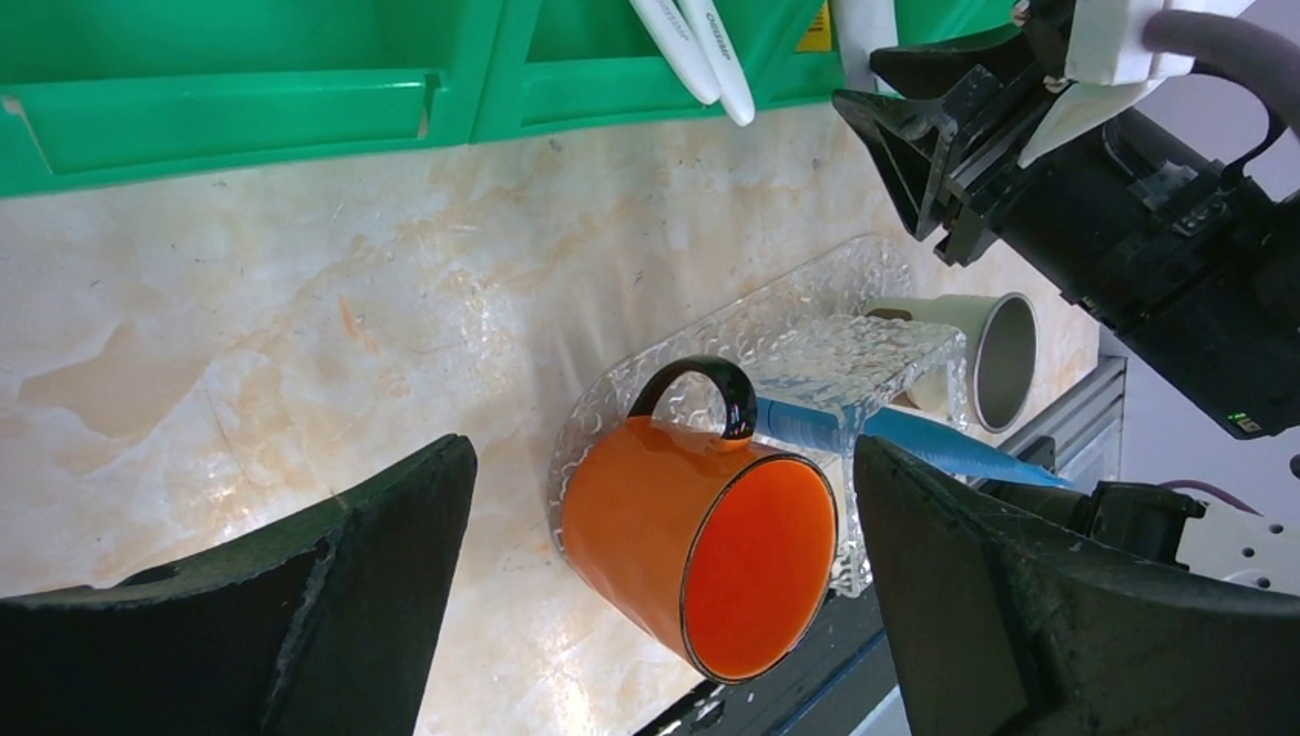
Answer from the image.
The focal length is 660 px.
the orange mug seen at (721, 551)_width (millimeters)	112
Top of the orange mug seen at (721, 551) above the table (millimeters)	89
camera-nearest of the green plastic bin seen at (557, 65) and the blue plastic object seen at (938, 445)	green plastic bin
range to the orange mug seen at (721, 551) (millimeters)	288
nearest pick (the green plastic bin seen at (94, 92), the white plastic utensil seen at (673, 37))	green plastic bin
